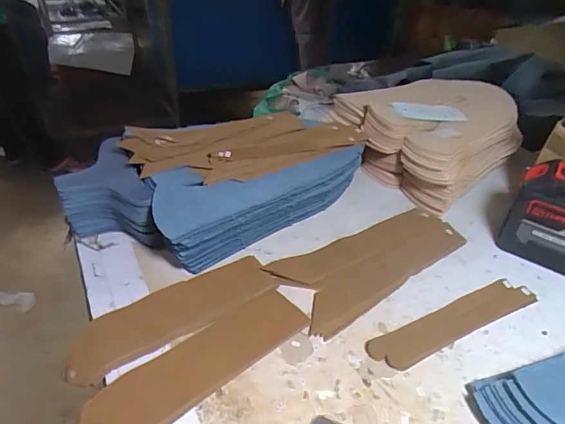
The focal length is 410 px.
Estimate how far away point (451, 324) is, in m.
0.42
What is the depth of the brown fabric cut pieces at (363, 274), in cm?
48.5
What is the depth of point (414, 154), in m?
0.60
